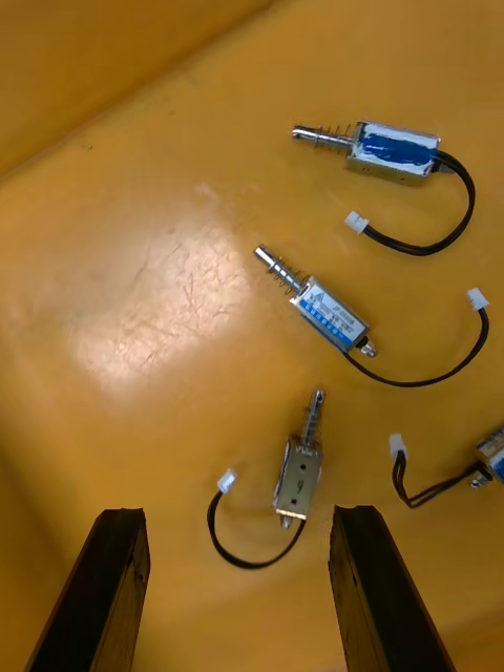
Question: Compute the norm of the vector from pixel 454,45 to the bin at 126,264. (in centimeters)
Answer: 15.4 centimeters or so.

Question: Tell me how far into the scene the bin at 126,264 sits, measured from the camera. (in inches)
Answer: The camera is 7.0 inches from the bin at 126,264.

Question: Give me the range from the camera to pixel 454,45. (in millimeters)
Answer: Roughly 154 millimeters from the viewpoint.

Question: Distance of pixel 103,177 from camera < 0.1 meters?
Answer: No.

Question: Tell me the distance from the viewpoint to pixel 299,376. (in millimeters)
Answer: Pixel 299,376 sits about 173 millimeters away.

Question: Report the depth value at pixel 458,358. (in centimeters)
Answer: Close to 16.5 centimeters.

